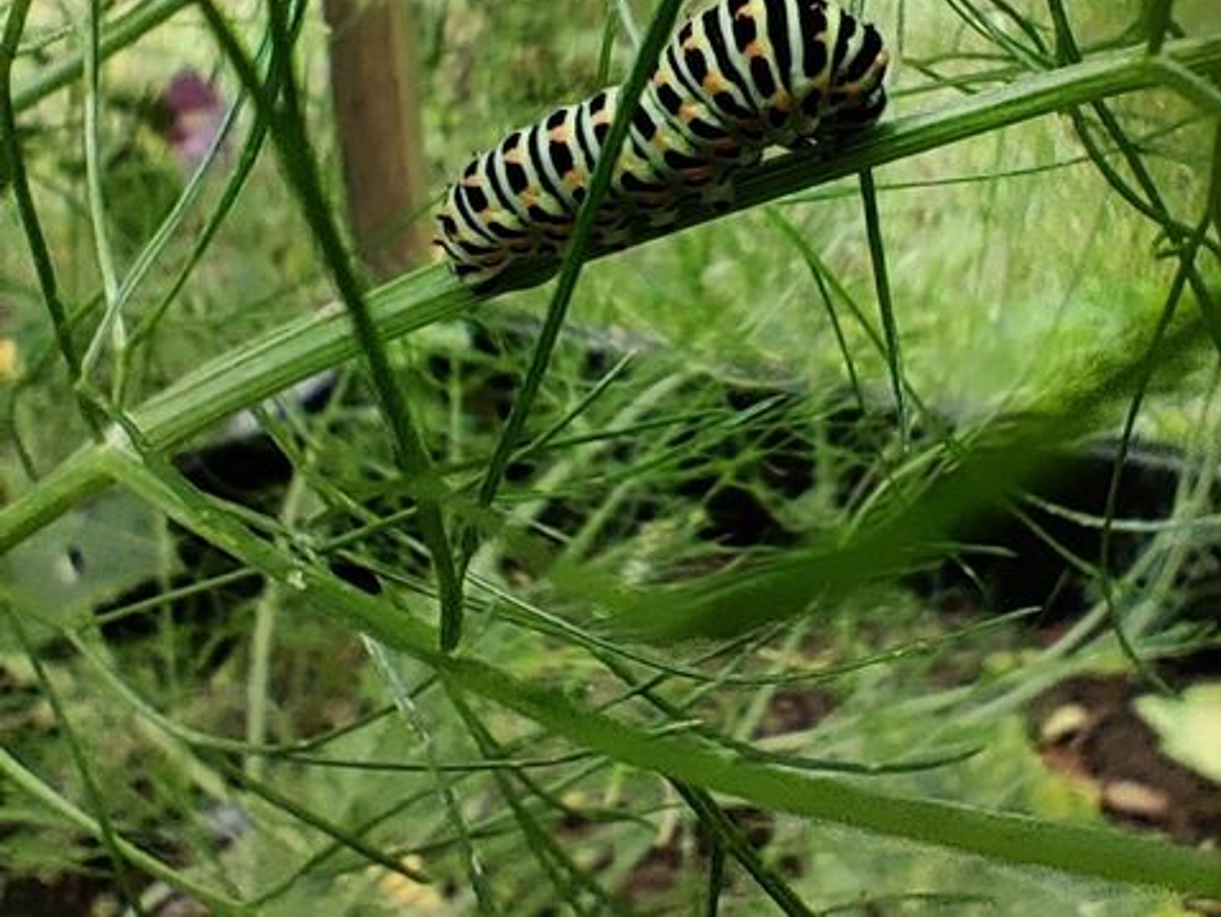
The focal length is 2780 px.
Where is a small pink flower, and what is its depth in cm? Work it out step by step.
Pixel: (192, 118)
Edge pixels: (192, 70), (192, 169)
Span in the image = 169 - 70 = 99 px
Physical span ≈ 4.8 cm
Depth = focal length * physical span / span in the image = 2780 * 4.8 / 99 = 134.8 cm
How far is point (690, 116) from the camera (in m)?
0.74
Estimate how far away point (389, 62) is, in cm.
124.2
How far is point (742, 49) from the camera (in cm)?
74.7
